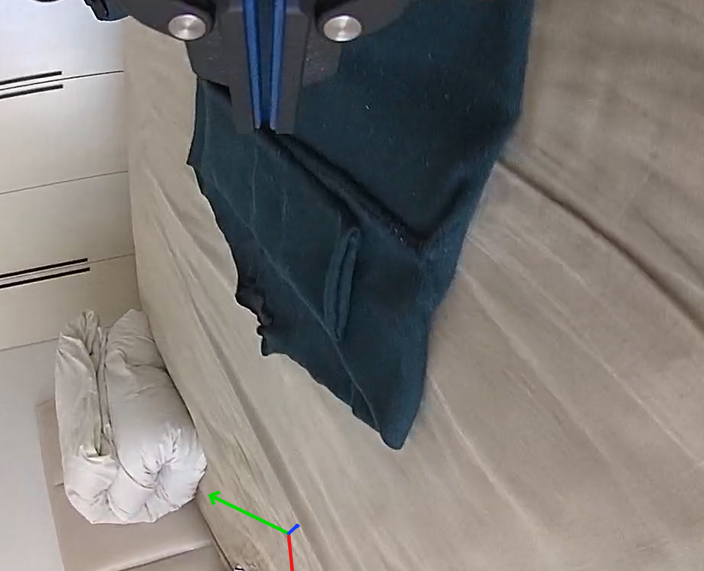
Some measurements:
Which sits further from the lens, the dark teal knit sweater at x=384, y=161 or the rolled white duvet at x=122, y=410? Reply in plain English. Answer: The rolled white duvet, it's more distant.
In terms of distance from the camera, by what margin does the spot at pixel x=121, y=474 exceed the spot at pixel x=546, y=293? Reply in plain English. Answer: Around 1.08 meters deeper.
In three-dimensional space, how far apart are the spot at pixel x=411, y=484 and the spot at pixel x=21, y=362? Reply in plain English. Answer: It's about 2.78 meters.
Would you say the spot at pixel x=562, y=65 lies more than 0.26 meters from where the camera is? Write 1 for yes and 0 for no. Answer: 0
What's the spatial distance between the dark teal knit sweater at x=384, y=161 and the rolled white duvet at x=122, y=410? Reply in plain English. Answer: roughly 1.32 meters
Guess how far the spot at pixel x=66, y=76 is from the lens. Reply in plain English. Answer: The camera is 1.60 meters from the spot at pixel x=66, y=76.
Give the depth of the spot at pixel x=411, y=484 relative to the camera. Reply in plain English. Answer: It's about 0.35 meters away.
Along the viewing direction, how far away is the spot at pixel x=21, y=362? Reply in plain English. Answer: Maybe 2.27 meters.
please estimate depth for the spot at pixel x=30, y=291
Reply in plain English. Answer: About 2.17 meters from the camera.
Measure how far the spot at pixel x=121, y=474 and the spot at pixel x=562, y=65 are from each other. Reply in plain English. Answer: Roughly 1.55 meters.
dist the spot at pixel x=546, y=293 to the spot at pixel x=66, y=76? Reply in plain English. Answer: Best guess: 2.11 meters.
